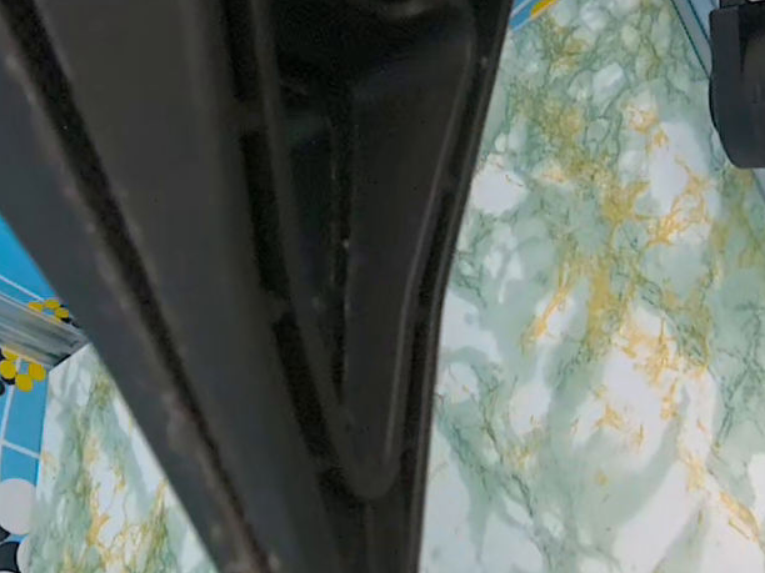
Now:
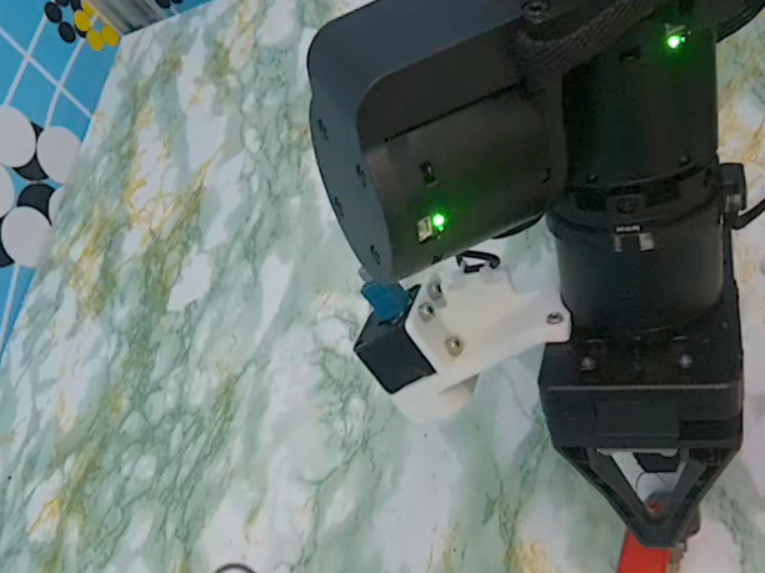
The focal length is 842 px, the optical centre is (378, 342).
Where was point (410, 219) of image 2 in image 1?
moved
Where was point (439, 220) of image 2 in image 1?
moved
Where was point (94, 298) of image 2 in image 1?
out of view
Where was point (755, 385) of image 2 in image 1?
out of view
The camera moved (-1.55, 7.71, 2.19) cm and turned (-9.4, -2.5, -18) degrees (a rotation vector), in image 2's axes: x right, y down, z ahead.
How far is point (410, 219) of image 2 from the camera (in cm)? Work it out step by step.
In image 1: it moved, so can't triangulate
Depth by eye: about 22.3 cm
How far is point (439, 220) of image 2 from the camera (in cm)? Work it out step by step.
In image 1: it moved, so can't triangulate
Depth by eye: about 22.7 cm
